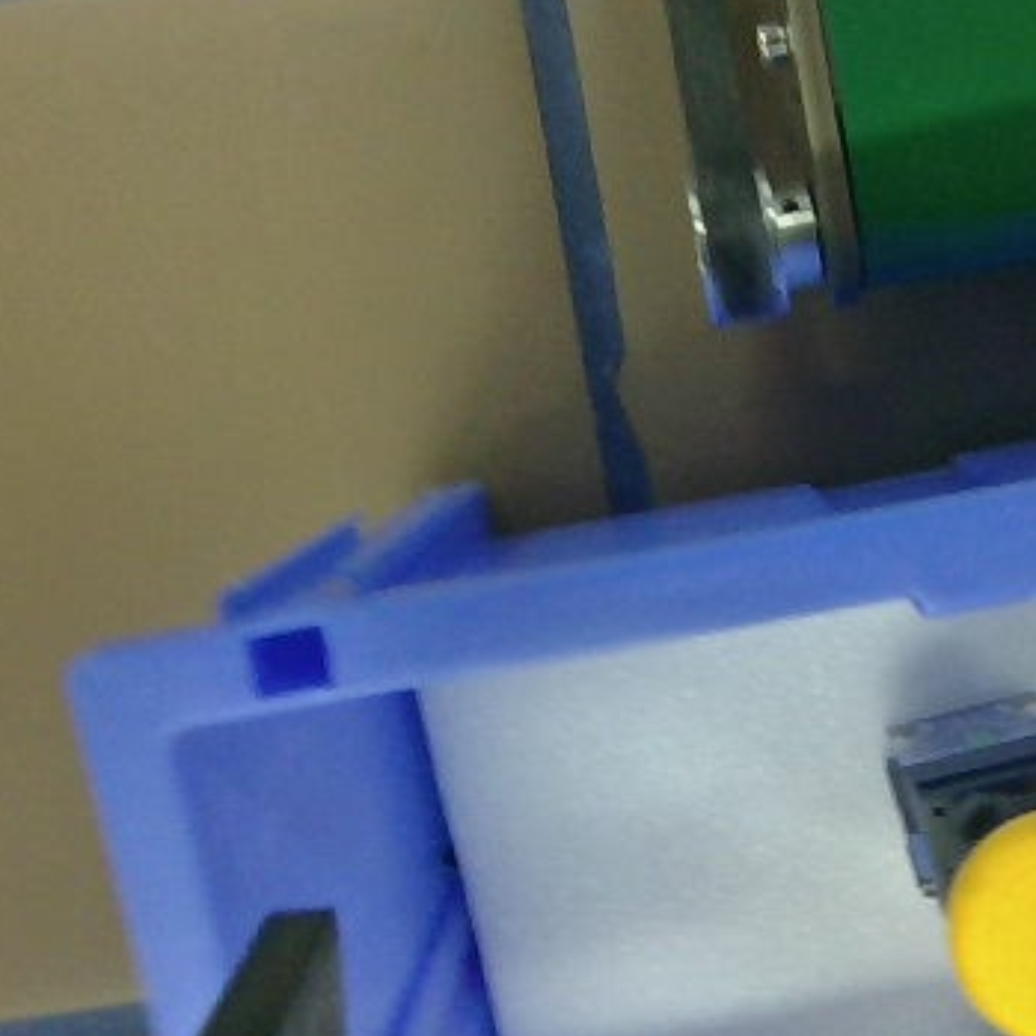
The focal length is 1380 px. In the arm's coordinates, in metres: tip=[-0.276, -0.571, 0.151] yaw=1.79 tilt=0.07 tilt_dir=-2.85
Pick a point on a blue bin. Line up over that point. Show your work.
Blue bin: at (259, 761)
Going straight down, the gripper lands at: (713, 688)
Offset right in the picture: about -0.073 m
Offset up in the picture: about 0.007 m, ignoring height (the point only appears below the landing spot because of the viewpoint)
Picture right, in the arm's axes = (cos(yaw), sin(yaw)) = (cos(1.79), sin(1.79)) = (-0.217, 0.976)
Picture up, in the arm's axes = (-sin(yaw), cos(yaw)) = (-0.976, -0.217)
Move = offset right * picture right + offset up * picture up = -0.073 * (-0.217, 0.976) + 0.007 * (-0.976, -0.217) = (0.009, -0.073) m
New position = tip + move = (-0.276, -0.571) + (0.009, -0.073) = (-0.267, -0.644) m
Distance to move = sqrt(0.009^2 + (-0.073)^2) = 0.074 m
Lined up before moving (within 0.02 m)? 0.074 >= 0.02, so no
